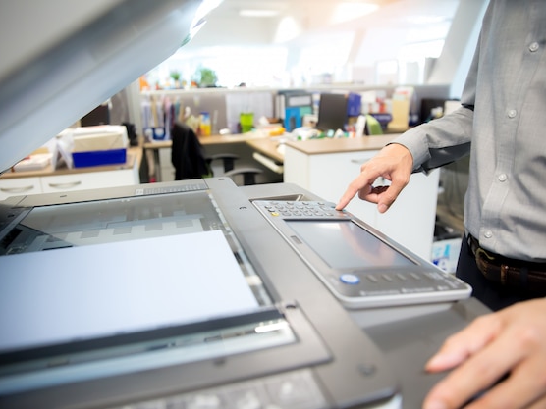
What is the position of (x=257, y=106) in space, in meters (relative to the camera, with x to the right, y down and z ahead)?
(-0.14, -0.91, 3.86)

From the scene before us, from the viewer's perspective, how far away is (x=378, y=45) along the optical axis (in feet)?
29.0

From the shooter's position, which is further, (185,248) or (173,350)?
(185,248)

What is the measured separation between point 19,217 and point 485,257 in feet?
2.82

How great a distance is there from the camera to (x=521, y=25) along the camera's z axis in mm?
744

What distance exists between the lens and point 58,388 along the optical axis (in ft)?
0.98

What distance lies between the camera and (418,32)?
9054 millimetres

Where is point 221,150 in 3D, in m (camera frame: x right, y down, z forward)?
(-0.45, -0.47, 3.62)

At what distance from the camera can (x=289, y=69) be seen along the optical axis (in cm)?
1140

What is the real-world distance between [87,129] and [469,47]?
477 centimetres

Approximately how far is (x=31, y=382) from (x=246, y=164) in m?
3.42

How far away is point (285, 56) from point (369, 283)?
39.0 ft

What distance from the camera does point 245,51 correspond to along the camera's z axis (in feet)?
37.0

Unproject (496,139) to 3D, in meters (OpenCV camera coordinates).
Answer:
(0.42, -0.12, 0.79)

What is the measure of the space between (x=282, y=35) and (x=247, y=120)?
6728 mm

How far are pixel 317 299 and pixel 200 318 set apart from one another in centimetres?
12

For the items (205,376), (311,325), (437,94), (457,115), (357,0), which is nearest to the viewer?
(205,376)

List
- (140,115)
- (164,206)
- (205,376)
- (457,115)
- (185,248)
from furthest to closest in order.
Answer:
1. (140,115)
2. (457,115)
3. (164,206)
4. (185,248)
5. (205,376)

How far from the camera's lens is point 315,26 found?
25.9ft

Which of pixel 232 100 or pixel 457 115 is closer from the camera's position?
pixel 457 115

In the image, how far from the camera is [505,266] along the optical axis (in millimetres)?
775

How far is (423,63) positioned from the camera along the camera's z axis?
15.1ft
